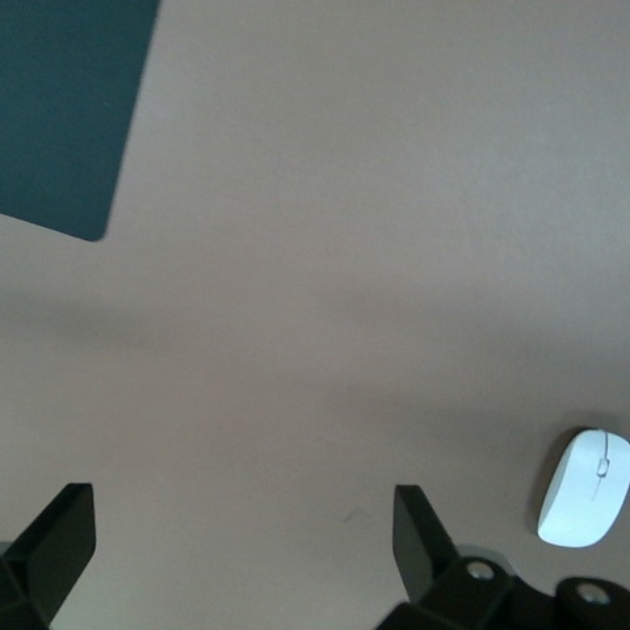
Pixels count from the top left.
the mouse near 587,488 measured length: 10.8 centimetres
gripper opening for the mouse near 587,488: 6.0 centimetres
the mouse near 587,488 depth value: 41.9 centimetres
